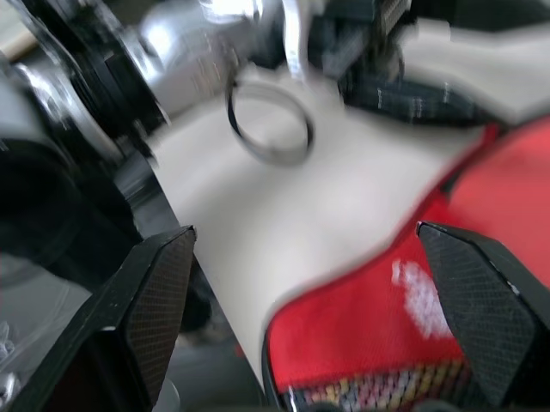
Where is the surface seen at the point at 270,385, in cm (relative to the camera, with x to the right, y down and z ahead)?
(0.0, 8.9, 16.7)

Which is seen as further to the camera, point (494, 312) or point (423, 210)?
point (423, 210)

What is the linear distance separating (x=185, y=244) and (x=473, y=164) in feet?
0.581

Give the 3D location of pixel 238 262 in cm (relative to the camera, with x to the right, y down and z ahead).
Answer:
(-2.3, 4.0, 24.1)

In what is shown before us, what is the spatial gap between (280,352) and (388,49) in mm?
173

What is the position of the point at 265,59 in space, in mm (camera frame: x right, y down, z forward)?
(-3, -92, 212)

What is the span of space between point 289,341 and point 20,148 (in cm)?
17.4

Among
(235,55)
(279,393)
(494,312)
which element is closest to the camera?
(494,312)

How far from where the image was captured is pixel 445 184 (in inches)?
7.72

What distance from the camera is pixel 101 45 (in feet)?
0.635

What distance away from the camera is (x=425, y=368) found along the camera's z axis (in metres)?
0.142

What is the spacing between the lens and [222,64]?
0.210 metres

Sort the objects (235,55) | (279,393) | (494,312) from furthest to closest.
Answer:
(235,55)
(279,393)
(494,312)

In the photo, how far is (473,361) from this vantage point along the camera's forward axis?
0.077 meters

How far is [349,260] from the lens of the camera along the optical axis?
203mm

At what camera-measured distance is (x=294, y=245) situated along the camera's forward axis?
0.753 feet

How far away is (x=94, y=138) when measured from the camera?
0.207 m

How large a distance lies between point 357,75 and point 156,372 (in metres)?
0.179

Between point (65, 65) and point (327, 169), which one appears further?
point (327, 169)

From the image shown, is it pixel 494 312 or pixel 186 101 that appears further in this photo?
pixel 186 101

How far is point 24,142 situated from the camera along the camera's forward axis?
180mm

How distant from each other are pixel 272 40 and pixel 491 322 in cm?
18.5

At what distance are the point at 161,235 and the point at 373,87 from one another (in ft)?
0.495
